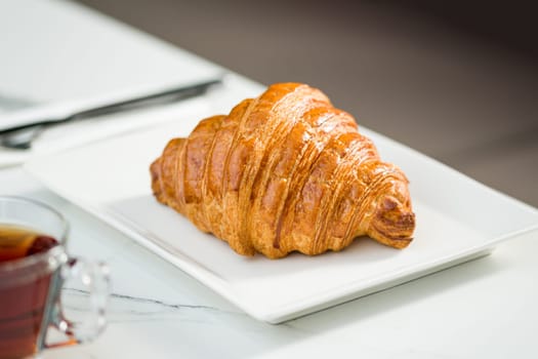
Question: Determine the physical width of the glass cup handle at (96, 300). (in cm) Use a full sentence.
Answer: The real width of the glass cup handle at (96, 300) is roughly 2.2 cm.

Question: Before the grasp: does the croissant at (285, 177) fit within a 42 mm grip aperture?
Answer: nope

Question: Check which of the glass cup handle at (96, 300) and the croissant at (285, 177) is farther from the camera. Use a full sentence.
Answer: Between the croissant at (285, 177) and the glass cup handle at (96, 300), the one that lies farther from the camera is the croissant.

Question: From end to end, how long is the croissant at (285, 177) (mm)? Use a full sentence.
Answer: Based on the photo, the length of the croissant at (285, 177) is estimated at 140 mm.

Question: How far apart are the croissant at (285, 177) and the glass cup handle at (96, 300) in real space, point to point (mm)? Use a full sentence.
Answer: The estimated distance from the glass cup handle at (96, 300) to the croissant at (285, 177) is 156 mm.

